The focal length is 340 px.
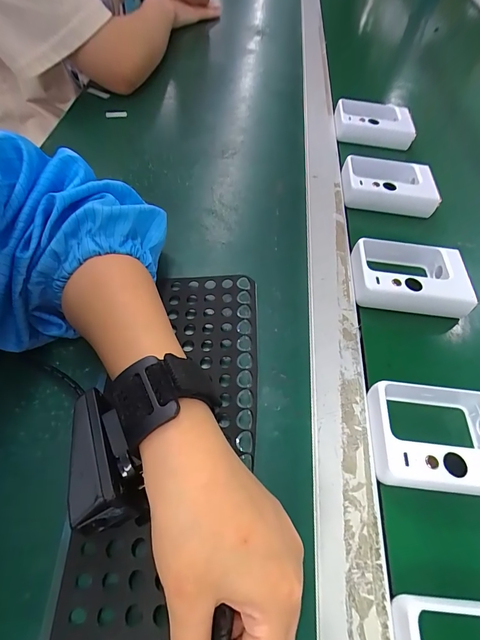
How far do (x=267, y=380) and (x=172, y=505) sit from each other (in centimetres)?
12.3

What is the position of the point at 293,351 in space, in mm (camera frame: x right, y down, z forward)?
(42, 24, 268)

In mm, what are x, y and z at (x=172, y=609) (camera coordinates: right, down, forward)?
(-28, 119, 142)

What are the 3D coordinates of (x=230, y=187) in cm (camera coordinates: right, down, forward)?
(-1.0, -14.1, 36.7)

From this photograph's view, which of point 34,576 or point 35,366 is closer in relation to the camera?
point 34,576

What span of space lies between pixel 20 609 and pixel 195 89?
0.657 meters

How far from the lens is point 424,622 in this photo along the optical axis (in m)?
0.188

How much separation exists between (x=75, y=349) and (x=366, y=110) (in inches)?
18.09

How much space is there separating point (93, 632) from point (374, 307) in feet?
0.925

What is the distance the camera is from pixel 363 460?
0.744 feet

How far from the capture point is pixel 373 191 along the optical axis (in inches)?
13.91

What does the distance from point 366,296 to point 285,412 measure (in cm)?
12.2

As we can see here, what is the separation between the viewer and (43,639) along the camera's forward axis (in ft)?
0.553

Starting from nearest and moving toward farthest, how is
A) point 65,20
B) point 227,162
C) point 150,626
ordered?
1. point 150,626
2. point 65,20
3. point 227,162

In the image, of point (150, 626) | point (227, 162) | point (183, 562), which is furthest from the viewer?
point (227, 162)

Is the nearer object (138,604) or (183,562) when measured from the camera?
(183,562)

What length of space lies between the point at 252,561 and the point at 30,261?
0.191 meters

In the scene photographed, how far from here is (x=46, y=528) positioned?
19.3 cm

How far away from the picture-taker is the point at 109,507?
163 millimetres

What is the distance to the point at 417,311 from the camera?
0.975 feet

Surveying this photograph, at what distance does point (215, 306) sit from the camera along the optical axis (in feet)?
0.900

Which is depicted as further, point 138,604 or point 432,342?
point 432,342

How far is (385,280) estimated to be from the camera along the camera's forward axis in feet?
0.943
